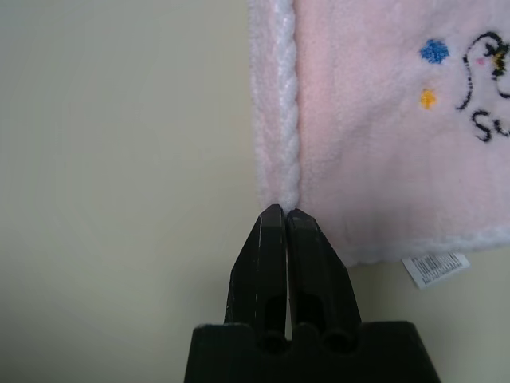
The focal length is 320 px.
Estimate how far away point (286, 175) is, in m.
0.128
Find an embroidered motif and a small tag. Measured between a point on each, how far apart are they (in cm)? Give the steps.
Embroidered motif: at (481, 61), depth ≈ 12.2 cm
Small tag: at (434, 266), depth ≈ 14.0 cm
Difference in the image plane ≈ 8.5 cm
Depth difference = 14.0 - 12.2 = 1.8 cm
Total distance = sqrt(difference in the image plane^2 + depth difference^2) = sqrt(8.5^2 + 1.8^2) = 8.7 cm
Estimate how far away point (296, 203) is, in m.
0.130
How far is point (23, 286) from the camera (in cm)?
14.8
